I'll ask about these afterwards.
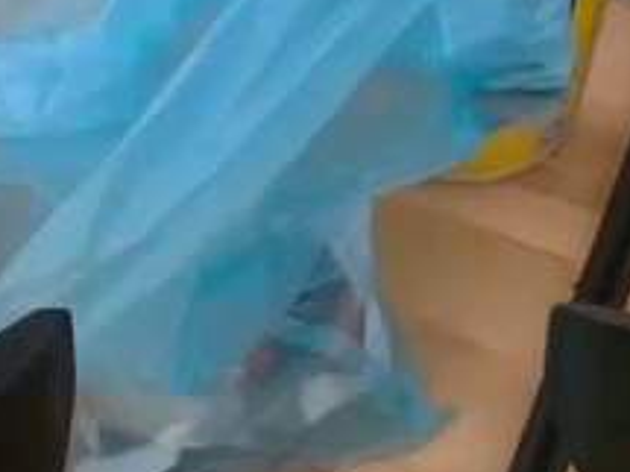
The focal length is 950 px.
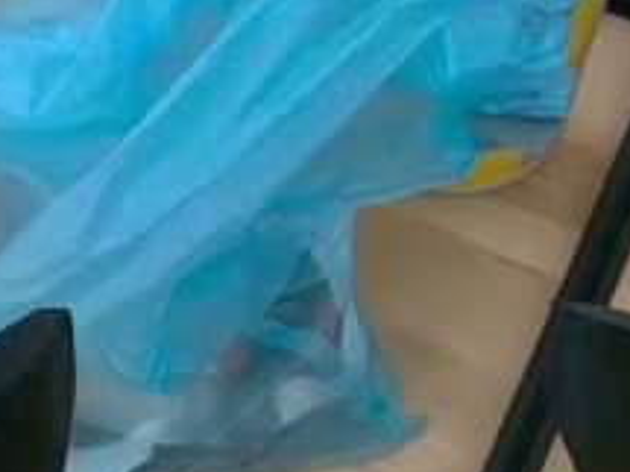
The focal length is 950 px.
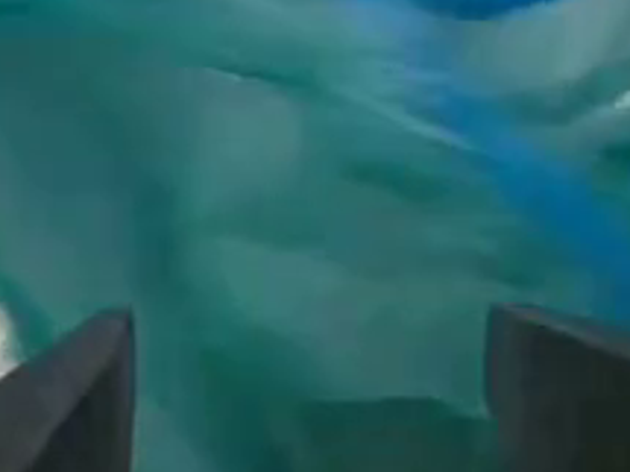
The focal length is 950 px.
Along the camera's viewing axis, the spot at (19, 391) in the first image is 8.6 centimeters out.
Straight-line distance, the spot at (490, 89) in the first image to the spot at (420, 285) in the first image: 19.1 centimeters.
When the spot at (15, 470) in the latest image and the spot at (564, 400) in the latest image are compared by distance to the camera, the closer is the spot at (15, 470) in the latest image.
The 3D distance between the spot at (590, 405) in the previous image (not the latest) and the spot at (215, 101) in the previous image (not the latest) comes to 15.6 centimeters.
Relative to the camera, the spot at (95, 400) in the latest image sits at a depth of 8.6 centimeters.
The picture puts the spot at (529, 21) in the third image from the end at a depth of 24.3 centimeters.
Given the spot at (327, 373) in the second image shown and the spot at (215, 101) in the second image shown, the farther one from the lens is the spot at (327, 373) in the second image shown.
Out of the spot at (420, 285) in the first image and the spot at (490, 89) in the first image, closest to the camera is the spot at (490, 89) in the first image.
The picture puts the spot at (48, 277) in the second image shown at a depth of 25.7 centimeters.
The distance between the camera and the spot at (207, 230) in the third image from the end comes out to 26.6 centimeters.
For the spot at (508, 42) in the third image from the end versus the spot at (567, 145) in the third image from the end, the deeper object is the spot at (567, 145) in the third image from the end.
